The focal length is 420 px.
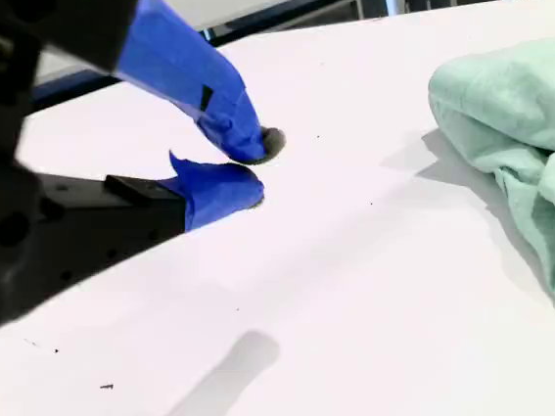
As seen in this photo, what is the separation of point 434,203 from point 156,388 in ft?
0.405

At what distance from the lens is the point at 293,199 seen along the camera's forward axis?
208 mm

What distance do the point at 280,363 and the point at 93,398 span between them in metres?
0.061

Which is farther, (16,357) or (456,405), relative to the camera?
(16,357)

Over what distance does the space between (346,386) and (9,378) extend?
0.406 ft

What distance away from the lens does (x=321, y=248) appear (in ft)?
0.560

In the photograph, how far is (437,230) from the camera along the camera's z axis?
15.7 cm

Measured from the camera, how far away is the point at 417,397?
0.346 ft

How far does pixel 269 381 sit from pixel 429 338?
0.047 meters

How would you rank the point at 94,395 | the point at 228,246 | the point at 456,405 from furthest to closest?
1. the point at 228,246
2. the point at 94,395
3. the point at 456,405

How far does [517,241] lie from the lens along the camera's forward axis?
0.140 metres

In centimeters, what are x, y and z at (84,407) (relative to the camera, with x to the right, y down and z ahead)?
(-5.8, 6.7, 13.9)

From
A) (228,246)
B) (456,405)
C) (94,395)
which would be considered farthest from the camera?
(228,246)

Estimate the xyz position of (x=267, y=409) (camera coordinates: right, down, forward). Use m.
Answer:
(-0.002, 0.058, 0.117)

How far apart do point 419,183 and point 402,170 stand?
15mm

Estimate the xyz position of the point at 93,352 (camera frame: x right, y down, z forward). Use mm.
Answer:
(-65, 57, 161)

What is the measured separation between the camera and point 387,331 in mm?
126

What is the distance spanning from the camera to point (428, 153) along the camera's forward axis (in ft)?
0.666

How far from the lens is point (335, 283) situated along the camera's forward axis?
151 millimetres

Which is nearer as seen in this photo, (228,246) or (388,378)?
(388,378)

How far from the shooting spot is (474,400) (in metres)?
0.101

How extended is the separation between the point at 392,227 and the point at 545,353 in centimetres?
7.2
